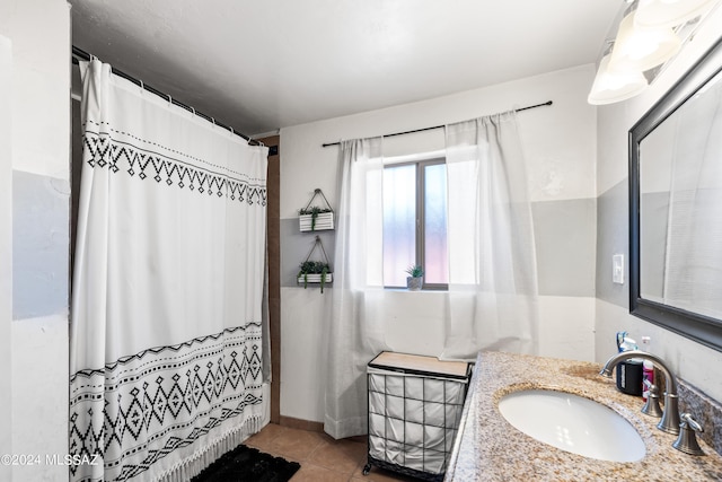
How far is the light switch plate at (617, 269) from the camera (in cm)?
134.6
